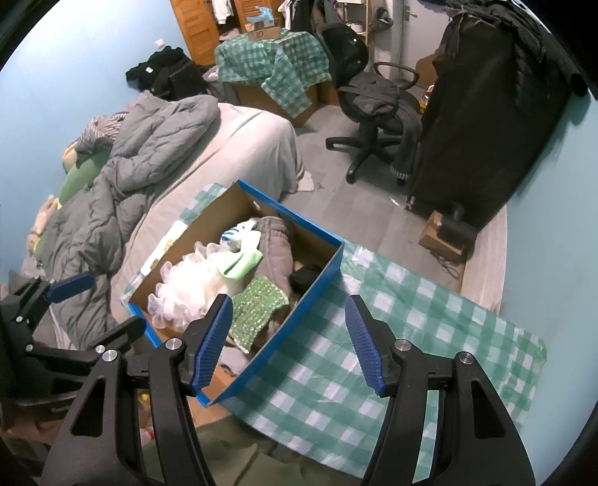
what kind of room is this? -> It's a bedroom with light blue walls.
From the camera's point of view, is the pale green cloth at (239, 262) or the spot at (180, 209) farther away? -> The spot at (180, 209)
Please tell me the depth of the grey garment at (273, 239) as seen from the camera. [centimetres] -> 37.4 cm
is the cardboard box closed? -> No, it's open.
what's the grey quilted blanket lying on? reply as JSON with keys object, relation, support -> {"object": "grey quilted blanket", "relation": "on", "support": "bed"}
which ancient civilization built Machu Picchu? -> The Inca
